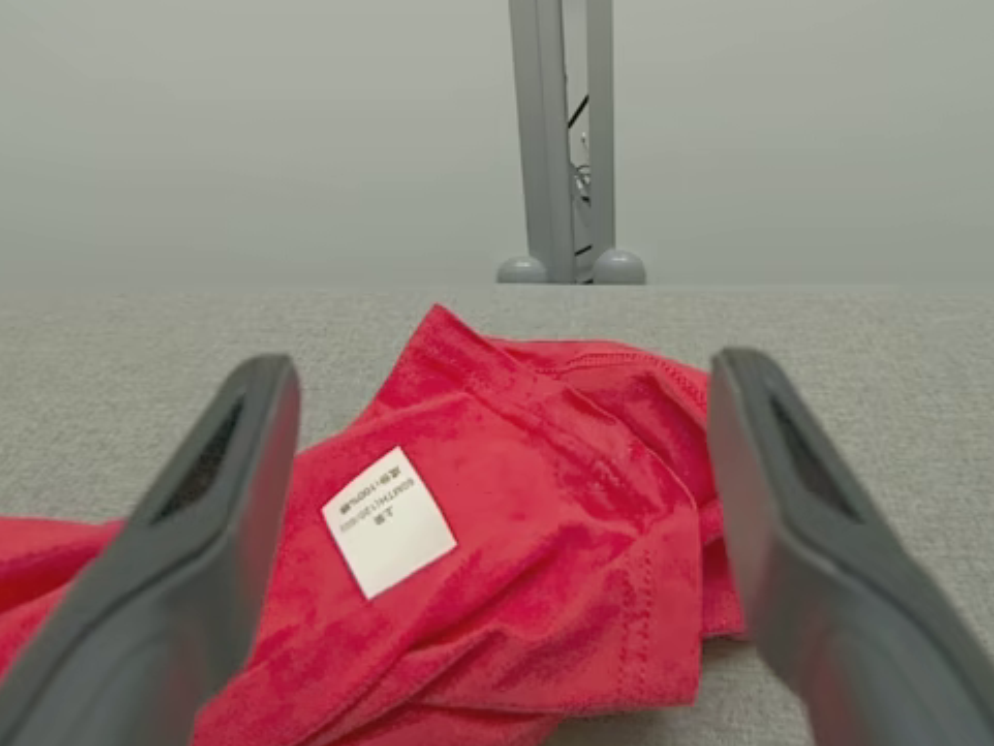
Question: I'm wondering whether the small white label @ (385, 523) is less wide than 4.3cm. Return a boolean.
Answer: true

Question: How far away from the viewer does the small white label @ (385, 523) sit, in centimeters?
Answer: 24.6cm

